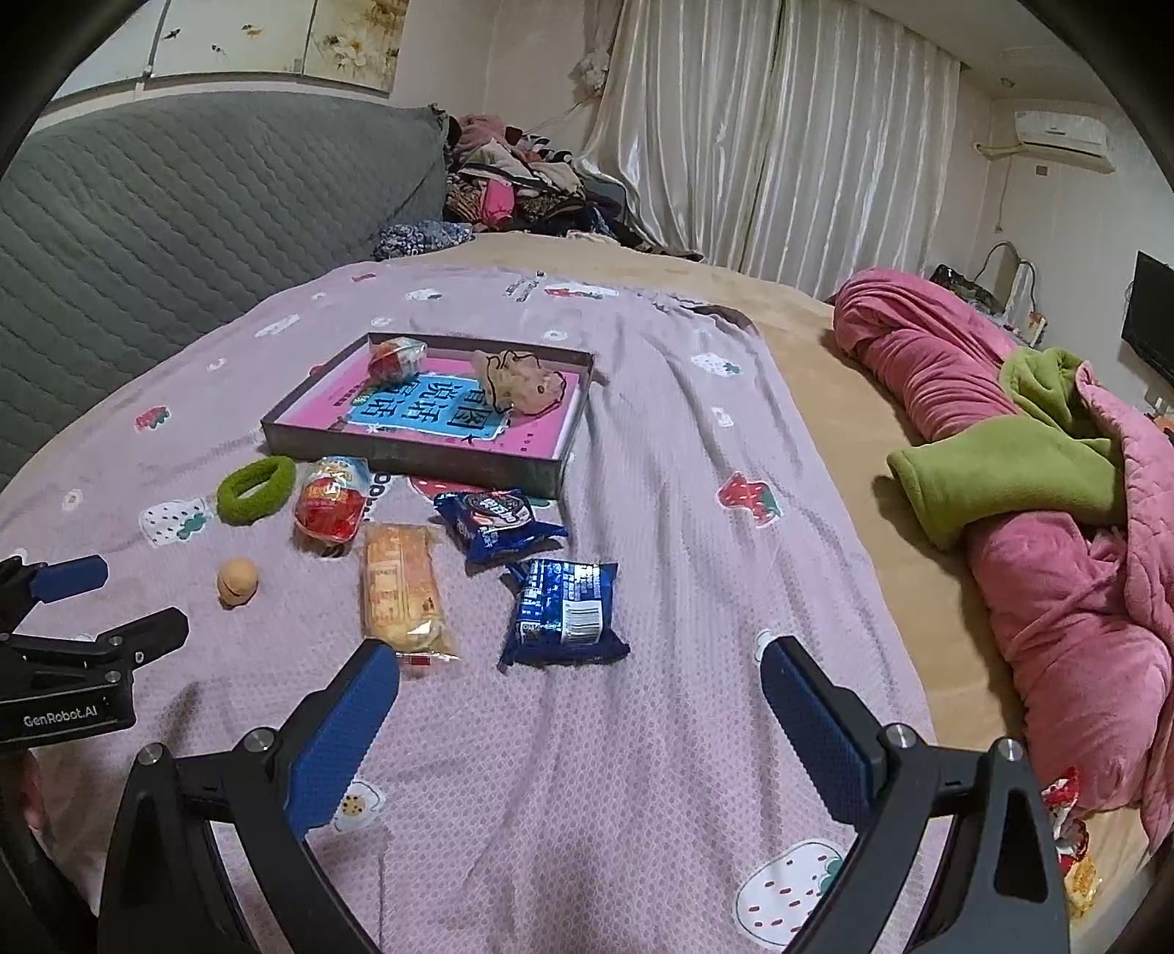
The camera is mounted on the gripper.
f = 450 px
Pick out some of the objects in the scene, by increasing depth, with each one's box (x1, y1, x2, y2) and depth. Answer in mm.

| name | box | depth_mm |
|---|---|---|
| pink blanket | [0, 256, 933, 954] | 183 |
| packaged bread | [362, 523, 456, 664] | 223 |
| small brown ball | [216, 558, 259, 608] | 229 |
| blue snack package | [500, 558, 630, 666] | 244 |
| red snack package | [294, 456, 371, 544] | 269 |
| blue snack package | [434, 490, 567, 564] | 288 |
| green hair tie | [216, 456, 296, 525] | 329 |
| red snack package | [368, 337, 426, 385] | 449 |
| clothes pile | [445, 114, 701, 261] | 1538 |

